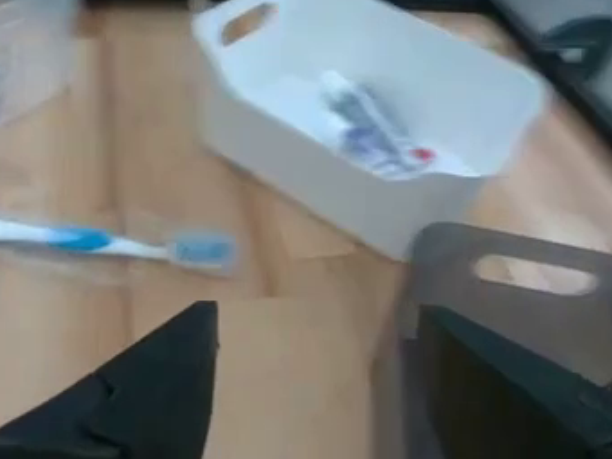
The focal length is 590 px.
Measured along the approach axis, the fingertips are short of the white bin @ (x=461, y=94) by 0.312 meters.
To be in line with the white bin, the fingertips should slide 0.118 meters right.
